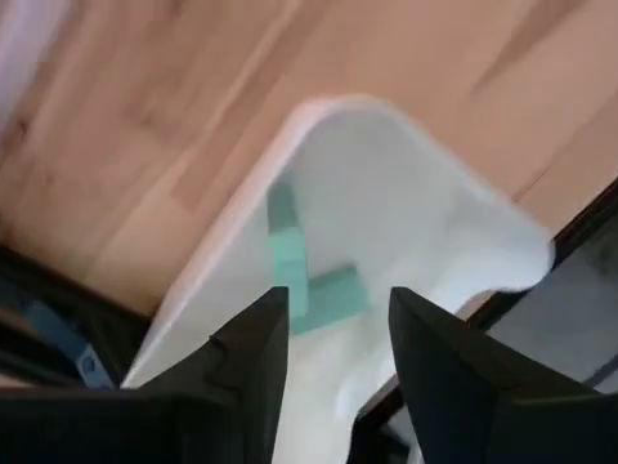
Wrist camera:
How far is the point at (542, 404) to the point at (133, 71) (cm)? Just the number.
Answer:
22.7
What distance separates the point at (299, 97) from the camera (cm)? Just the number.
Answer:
23.0
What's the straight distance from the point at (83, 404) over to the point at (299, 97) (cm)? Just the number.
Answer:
21.5
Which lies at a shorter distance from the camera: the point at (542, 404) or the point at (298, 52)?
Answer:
point at (542, 404)
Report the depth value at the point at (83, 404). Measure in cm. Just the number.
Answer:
3.4
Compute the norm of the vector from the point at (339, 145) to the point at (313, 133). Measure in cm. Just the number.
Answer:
1.7
